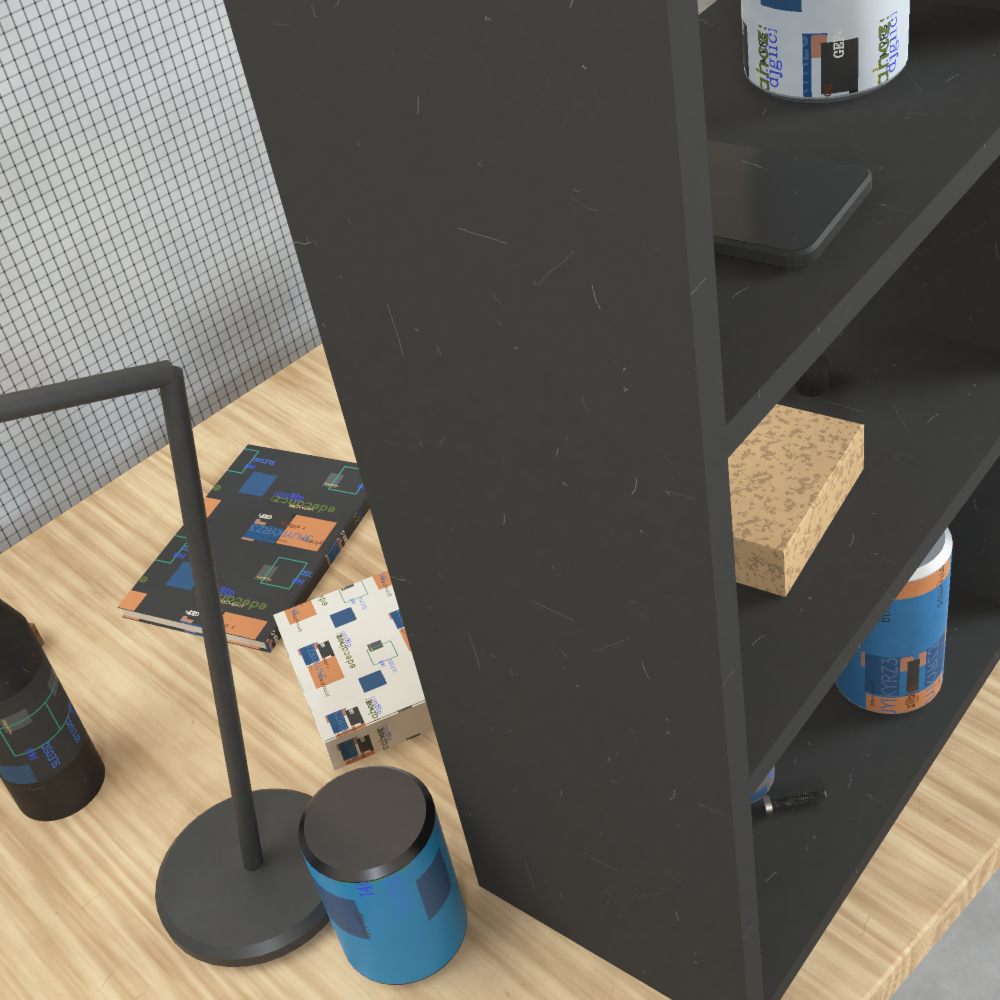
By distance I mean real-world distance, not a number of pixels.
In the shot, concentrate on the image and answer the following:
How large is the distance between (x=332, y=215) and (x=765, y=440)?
0.964ft

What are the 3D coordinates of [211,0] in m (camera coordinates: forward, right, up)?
(1.187, -0.236, 0.408)

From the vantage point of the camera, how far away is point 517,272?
49.2 centimetres

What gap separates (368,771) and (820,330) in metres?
0.382

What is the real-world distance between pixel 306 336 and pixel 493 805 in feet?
2.403

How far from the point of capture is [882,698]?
871mm

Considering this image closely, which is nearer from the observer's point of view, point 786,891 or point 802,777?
point 786,891

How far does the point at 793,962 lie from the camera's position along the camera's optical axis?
773 mm

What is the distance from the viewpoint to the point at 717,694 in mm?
574

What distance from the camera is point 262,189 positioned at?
129.9 cm

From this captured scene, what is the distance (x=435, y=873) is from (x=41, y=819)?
0.312 m

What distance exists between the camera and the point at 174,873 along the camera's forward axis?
874 mm

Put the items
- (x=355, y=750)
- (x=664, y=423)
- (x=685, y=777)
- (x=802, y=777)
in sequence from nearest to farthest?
(x=664, y=423) → (x=685, y=777) → (x=802, y=777) → (x=355, y=750)

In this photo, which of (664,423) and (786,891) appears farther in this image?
(786,891)

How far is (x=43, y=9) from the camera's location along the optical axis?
109.0cm

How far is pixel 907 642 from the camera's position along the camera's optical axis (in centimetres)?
83.7

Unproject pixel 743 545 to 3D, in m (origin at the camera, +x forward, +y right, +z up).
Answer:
(0.693, 0.116, -0.022)
